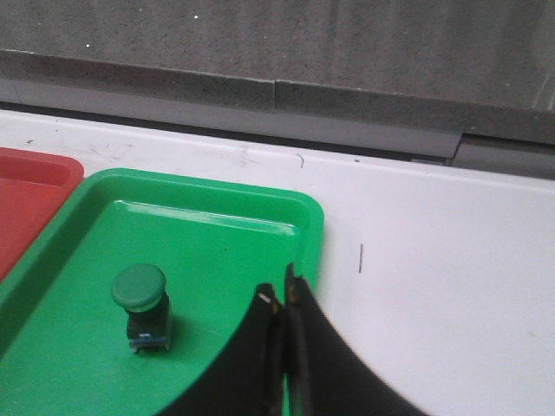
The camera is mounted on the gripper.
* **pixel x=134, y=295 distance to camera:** 30 centimetres
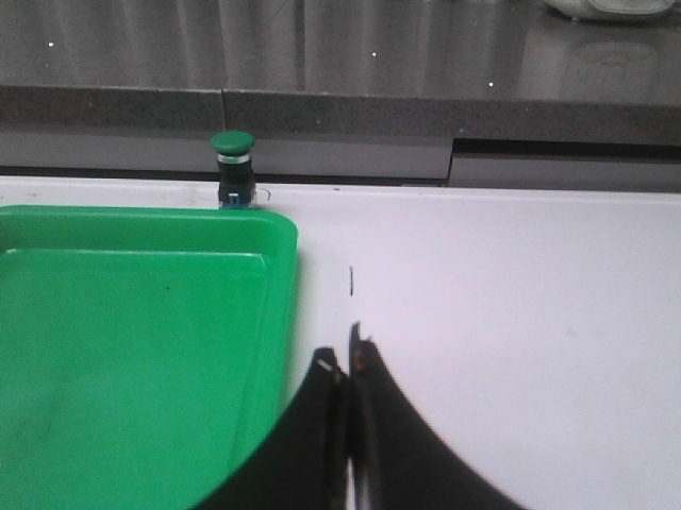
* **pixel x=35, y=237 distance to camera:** 42 centimetres
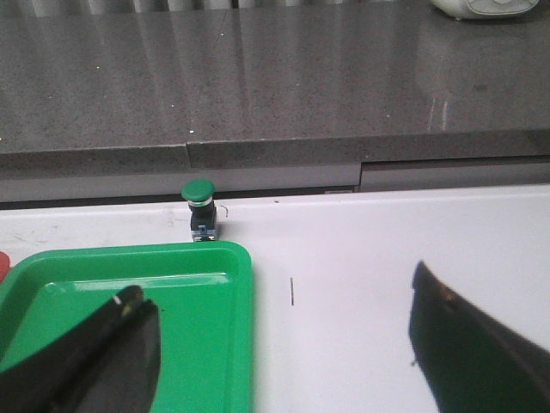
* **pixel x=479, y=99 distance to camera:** 60 centimetres
